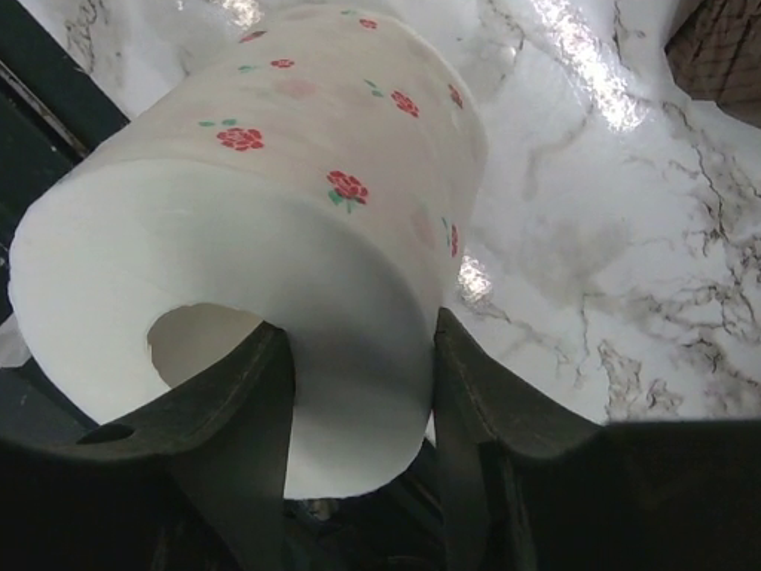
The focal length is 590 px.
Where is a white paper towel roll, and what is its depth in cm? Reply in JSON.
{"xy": [280, 165], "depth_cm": 10.9}
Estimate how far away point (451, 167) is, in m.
0.17
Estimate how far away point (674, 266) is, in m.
0.28
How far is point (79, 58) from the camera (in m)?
0.25
